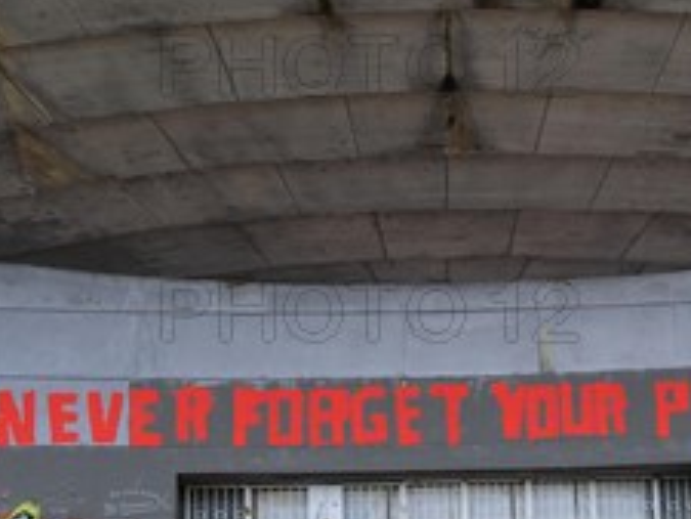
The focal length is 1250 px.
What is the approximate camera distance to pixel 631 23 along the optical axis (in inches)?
511

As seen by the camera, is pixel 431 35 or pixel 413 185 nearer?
pixel 431 35

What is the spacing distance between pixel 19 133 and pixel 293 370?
203 inches

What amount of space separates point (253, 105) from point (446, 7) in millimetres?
2648

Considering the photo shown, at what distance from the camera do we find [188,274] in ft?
59.5

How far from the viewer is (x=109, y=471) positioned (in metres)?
17.3

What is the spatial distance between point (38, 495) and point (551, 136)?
8.31 metres

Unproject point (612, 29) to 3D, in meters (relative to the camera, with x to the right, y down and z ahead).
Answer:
(2.77, -2.36, 13.06)

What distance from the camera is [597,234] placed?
1700 cm

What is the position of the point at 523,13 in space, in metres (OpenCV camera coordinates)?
(1.81, -2.46, 12.88)

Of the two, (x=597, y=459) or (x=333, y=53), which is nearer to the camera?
(x=333, y=53)

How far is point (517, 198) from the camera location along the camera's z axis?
1626 cm

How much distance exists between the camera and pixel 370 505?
1795 centimetres

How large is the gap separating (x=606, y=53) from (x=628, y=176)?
2650mm

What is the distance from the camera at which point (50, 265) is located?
1787 cm

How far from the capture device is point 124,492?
17277mm

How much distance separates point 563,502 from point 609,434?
4.17 ft

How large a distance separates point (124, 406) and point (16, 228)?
2.78 metres

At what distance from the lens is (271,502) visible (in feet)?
59.0

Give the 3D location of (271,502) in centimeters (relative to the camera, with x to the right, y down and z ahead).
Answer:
(-106, 350, 1798)

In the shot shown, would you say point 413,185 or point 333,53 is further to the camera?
point 413,185
